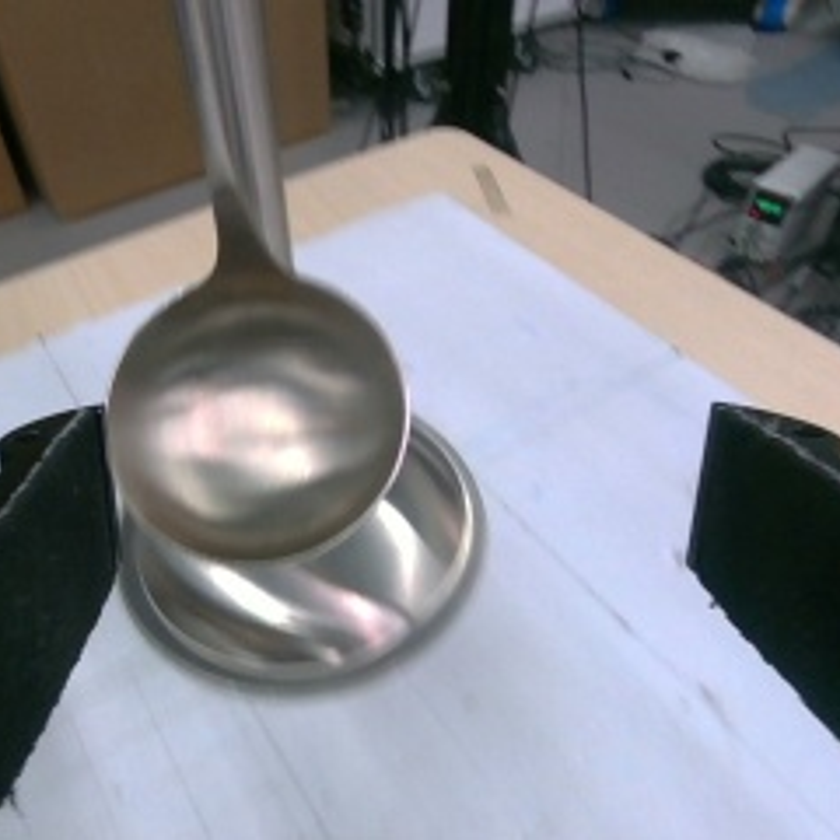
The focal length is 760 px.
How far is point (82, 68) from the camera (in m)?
1.552
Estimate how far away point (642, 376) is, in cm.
36.1
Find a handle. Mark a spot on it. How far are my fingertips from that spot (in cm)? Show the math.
Where the fingertips would meet: pixel (384, 463), depth ≈ 11.2 cm
Handle: pixel (236, 155), depth ≈ 19.4 cm
Ahead = object depth − fingertip depth = 19.4 − 11.2 = 8.2 cm
Right of the fingertips ≈ -3.1 cm
Down from the fingertips ≈ -7.4 cm
Straight-line distance = √(ahead² + right² + down²) = √(8.2² + (-3.1)² + (-7.4)²) = 11.5 cm
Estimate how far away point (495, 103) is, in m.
1.290
